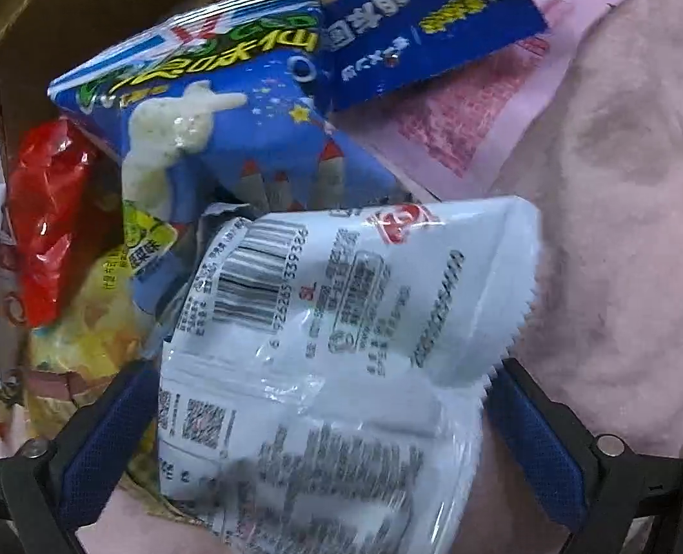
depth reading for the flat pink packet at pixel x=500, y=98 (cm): 9.6
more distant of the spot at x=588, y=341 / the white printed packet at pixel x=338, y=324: spot at x=588, y=341
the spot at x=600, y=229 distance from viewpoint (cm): 9.3
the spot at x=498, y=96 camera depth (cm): 9.6
